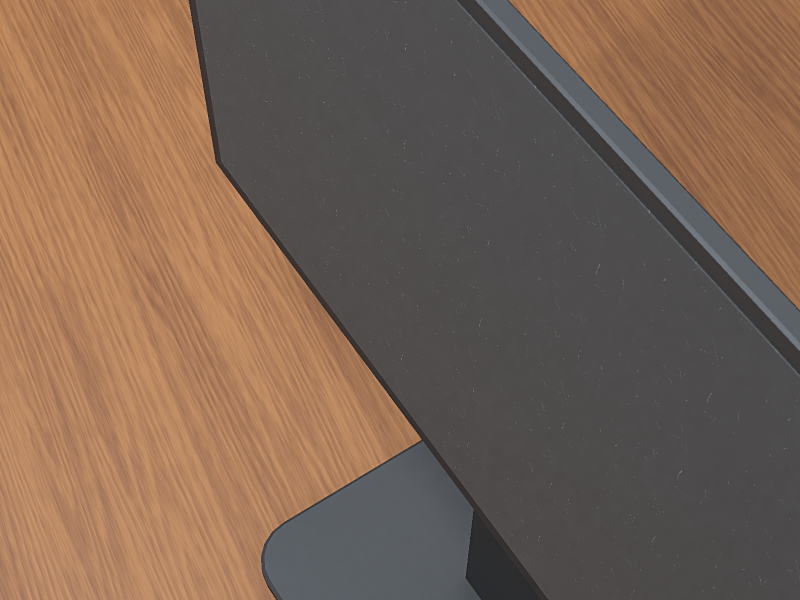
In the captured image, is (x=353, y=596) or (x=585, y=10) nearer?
(x=353, y=596)

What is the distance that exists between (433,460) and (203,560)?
0.456 ft

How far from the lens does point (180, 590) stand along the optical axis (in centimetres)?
80.3

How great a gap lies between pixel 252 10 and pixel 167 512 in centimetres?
33.2

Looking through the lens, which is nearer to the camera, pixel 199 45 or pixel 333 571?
pixel 199 45

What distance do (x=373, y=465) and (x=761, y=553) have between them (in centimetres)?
42.2

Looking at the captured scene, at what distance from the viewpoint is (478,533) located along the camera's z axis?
0.733 m

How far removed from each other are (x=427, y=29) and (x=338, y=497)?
409 millimetres

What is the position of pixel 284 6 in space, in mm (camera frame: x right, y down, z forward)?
(-45, -113, 570)

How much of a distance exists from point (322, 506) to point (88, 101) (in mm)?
338

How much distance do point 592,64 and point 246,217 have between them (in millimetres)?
260

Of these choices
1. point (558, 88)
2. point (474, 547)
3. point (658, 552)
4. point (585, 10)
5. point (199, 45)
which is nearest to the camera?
point (558, 88)

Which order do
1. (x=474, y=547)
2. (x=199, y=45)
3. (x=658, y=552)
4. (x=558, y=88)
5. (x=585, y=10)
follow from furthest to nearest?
(x=585, y=10), (x=474, y=547), (x=199, y=45), (x=658, y=552), (x=558, y=88)

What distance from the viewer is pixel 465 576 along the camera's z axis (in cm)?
79.8

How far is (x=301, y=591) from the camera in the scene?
793 millimetres

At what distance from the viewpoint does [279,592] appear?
0.793 meters

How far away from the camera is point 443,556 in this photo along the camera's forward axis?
2.638 feet

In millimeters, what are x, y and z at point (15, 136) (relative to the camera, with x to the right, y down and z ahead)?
(-251, -107, 966)

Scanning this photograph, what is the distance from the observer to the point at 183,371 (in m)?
0.875

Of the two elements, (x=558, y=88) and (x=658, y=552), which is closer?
(x=558, y=88)

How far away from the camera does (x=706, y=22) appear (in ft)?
3.350

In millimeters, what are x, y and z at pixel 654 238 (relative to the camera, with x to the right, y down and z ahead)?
(69, -17, 402)

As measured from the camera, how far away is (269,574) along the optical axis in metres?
0.798
